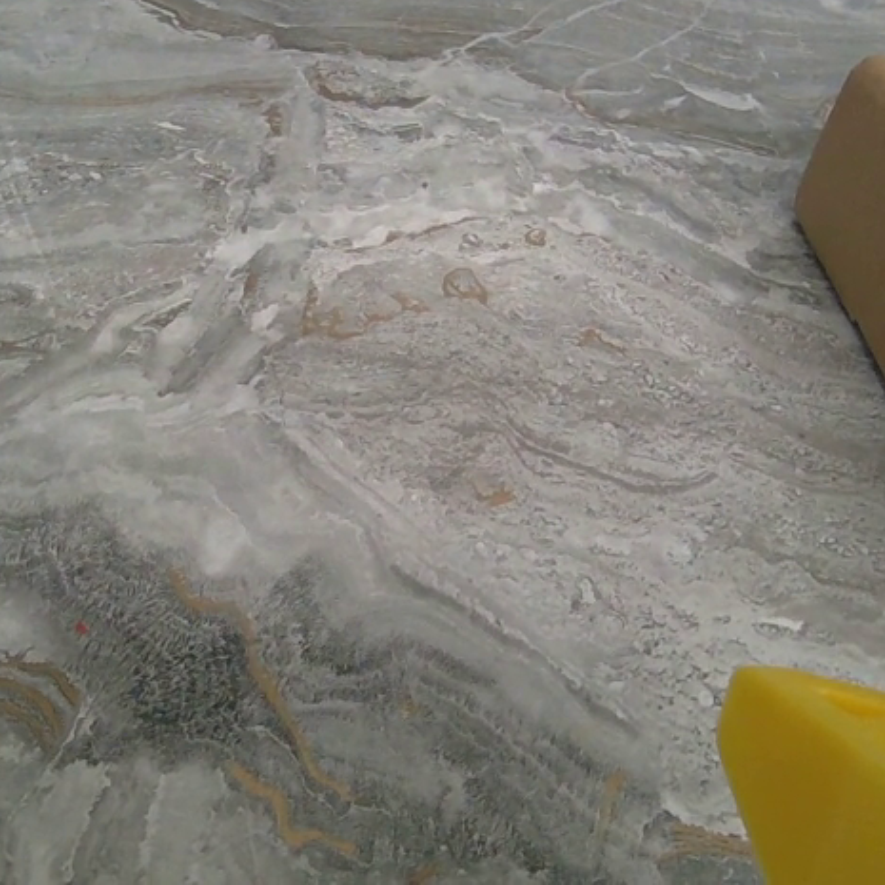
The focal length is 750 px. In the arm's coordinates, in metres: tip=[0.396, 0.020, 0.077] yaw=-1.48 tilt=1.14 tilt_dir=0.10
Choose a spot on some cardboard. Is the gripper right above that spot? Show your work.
Cardboard: pixel (865, 204)
Going straight down, the gripper lands at: (348, 822)
Error right in the image ~ 0.144 m
Error up in the image ~ 0.148 m
Image right, in the arm's axes = (cos(yaw), sin(yaw)) = (cos(-1.48), sin(-1.48)) = (0.091, -0.996)
Image up, in the arm's axes = (-sin(yaw), cos(yaw)) = (0.996, 0.091)
Move = error right * image right + error up * image up = 0.144 * (0.091, -0.996) + 0.148 * (0.996, 0.091) = (0.161, -0.130) m
New position = tip + move = (0.396, 0.020) + (0.161, -0.130) = (0.557, -0.110) m
Distance to move = sqrt(0.161**2 + (-0.130)**2) = 0.207 m
Lined up (within 0.02 m)? 0.207 >= 0.02, so no
